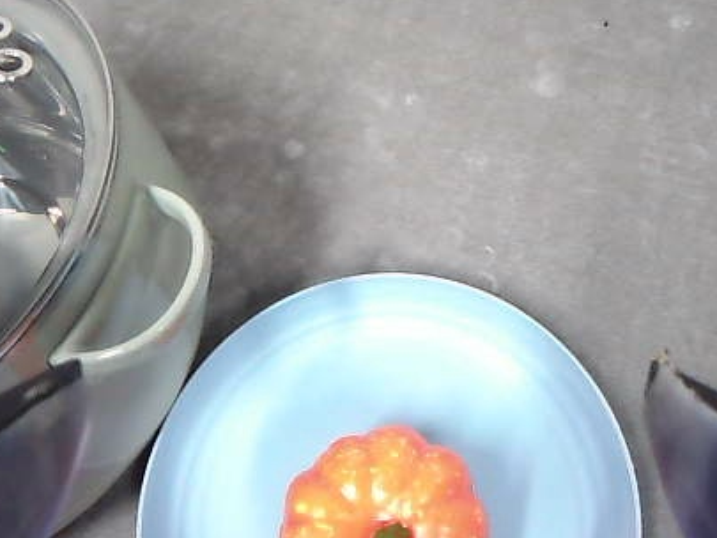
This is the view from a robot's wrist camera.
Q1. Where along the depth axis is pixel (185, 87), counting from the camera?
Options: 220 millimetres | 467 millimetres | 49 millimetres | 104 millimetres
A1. 467 millimetres

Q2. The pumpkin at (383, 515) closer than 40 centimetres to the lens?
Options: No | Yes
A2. Yes

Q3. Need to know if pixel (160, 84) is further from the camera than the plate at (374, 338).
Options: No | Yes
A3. Yes

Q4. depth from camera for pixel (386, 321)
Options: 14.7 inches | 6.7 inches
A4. 14.7 inches

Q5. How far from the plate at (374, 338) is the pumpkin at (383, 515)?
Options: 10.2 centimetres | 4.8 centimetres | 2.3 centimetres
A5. 10.2 centimetres

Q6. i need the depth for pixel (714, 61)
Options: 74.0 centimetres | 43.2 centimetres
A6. 43.2 centimetres

